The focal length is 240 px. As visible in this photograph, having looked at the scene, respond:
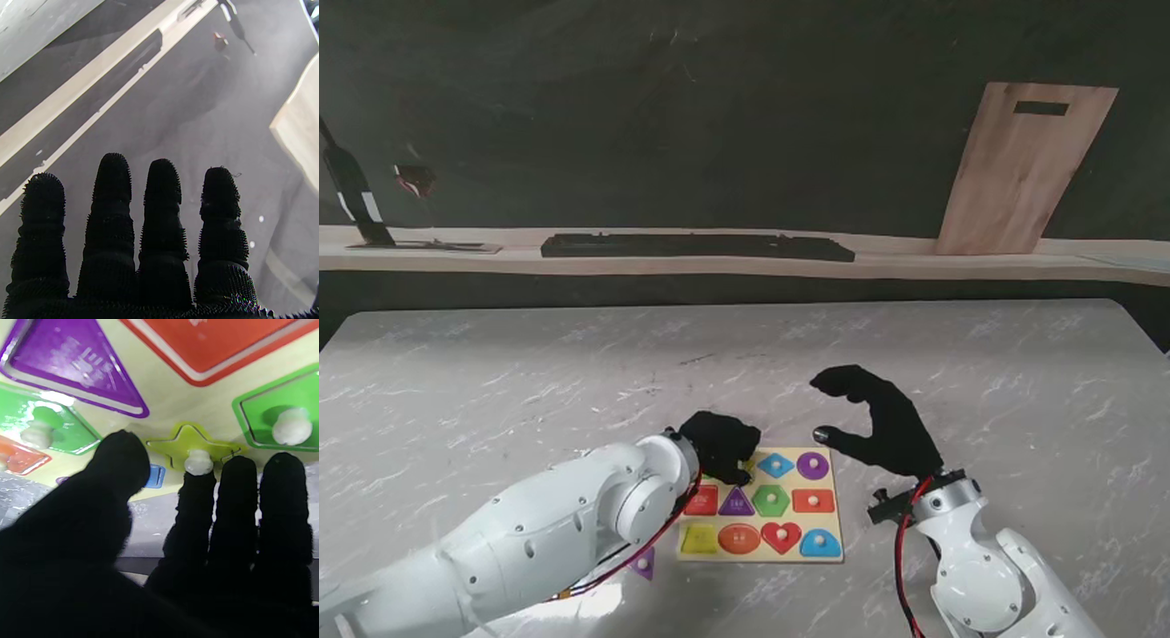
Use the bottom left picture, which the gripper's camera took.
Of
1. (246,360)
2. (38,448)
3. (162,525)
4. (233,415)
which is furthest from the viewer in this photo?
(162,525)

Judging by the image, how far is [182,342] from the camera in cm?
7.0

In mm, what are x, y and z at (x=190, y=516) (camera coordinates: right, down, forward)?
(16, 19, 121)

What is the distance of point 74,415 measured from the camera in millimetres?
116

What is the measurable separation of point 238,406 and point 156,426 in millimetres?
38

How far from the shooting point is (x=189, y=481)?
0.419ft

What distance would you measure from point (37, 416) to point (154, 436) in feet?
0.177

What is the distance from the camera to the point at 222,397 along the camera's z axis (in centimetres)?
8.4

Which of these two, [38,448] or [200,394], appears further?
[38,448]

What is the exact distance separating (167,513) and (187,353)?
0.192 m

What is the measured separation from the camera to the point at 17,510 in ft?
1.116

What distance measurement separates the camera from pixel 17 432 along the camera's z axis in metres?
0.140

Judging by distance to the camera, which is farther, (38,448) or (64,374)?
(38,448)

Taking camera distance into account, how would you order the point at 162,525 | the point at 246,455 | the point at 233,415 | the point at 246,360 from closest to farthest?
the point at 246,360
the point at 233,415
the point at 246,455
the point at 162,525

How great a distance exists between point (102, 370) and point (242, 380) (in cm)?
4.8

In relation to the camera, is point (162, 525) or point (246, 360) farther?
point (162, 525)

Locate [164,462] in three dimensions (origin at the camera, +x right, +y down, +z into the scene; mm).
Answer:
(3, -9, 135)

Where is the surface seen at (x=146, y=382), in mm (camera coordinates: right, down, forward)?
(-4, -34, 87)

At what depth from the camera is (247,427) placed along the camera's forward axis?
0.312 ft

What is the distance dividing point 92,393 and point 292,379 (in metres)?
0.073

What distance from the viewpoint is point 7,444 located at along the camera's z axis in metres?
0.155

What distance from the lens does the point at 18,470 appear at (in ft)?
0.623
